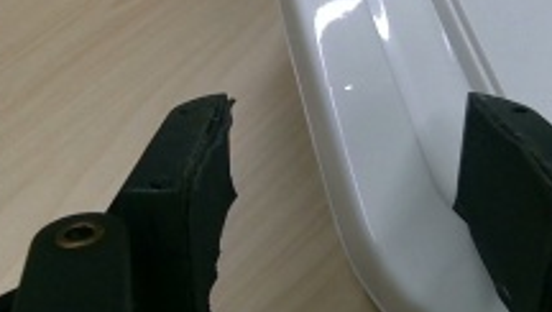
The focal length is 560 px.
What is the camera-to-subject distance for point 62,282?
64 millimetres

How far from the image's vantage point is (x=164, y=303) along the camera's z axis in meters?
0.081

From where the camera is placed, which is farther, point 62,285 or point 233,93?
point 233,93

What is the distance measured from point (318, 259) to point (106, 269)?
0.177 metres

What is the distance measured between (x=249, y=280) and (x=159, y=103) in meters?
0.096

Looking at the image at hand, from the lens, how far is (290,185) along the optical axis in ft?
0.822

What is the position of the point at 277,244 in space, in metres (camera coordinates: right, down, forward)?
(0.001, 0.037, 0.239)

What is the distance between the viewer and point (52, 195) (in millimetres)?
251

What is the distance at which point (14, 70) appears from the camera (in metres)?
0.281

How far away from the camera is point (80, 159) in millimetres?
258

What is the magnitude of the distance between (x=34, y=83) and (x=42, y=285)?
0.238m

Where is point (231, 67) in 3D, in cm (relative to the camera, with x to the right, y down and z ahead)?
(-2.2, -4.5, 27.9)

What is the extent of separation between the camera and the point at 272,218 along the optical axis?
24.4cm

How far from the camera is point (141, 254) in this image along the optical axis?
79 mm

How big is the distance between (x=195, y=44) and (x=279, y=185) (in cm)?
9.0

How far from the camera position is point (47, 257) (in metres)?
0.068

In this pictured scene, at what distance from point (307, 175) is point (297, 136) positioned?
2.0cm

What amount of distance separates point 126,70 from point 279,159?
3.61 inches

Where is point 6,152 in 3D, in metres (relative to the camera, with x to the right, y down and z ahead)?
(-0.124, -0.002, 0.261)

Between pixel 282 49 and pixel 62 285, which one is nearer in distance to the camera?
pixel 62 285
